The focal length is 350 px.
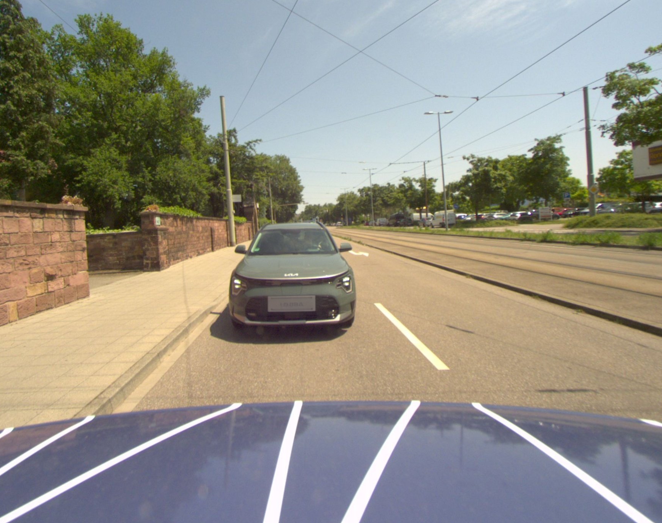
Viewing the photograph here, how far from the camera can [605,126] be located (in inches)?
847

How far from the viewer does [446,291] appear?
8.48 meters

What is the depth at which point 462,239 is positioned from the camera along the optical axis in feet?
76.3

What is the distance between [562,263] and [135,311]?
466 inches

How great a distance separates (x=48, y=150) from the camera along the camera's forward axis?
12.8m

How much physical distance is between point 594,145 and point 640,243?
18931 mm

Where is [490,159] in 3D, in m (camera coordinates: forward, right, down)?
(43.05, 18.96, -12.51)

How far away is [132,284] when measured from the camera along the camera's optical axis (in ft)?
32.4

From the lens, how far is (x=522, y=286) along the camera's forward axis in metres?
8.42

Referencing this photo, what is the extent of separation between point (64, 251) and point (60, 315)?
4.12 ft

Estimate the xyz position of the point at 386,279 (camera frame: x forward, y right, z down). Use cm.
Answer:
(1011, 150, 49)

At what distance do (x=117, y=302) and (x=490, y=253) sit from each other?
13609 mm

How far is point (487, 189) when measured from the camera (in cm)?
4338

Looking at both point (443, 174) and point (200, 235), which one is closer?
point (200, 235)

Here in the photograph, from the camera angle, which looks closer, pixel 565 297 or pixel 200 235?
pixel 565 297

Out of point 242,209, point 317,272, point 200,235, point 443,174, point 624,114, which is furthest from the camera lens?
point 242,209

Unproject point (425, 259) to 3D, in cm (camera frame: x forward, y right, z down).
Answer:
(1414, 362, -15)

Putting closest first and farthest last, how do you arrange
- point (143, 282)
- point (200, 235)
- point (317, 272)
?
point (317, 272) → point (143, 282) → point (200, 235)

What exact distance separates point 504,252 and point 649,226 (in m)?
14.4

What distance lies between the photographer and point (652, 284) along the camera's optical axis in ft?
26.2

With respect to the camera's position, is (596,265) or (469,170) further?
(469,170)

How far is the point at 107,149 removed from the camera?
22485 mm

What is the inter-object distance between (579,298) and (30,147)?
17530mm
